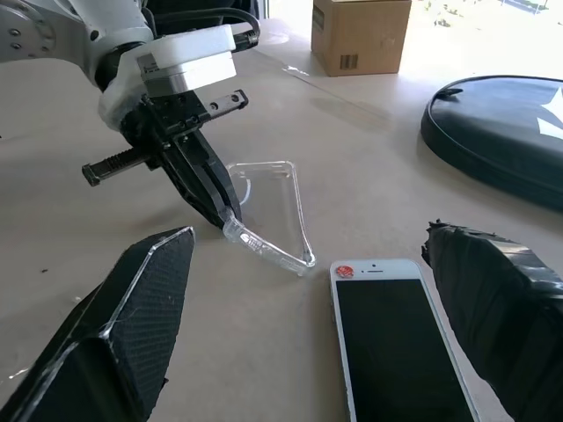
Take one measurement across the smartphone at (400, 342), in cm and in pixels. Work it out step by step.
Actual size ~ 5.8 cm
Edge pixels: (340, 351), (446, 336)
Apparent size = sqrt((446 - 340)**2 + (351 - 336)**2) = 107 px
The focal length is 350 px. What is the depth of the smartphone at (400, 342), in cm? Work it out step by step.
Distance = focal length * actual size / apparent size = 350 * 5.8 / 107 = 19.0 cm
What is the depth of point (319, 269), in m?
0.223
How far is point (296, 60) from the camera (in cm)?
54.6
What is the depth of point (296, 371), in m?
0.172
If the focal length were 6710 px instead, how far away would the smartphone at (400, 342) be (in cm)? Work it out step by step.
Distance = focal length * actual size / apparent size = 6710 * 5.8 / 107 = 363.7 cm
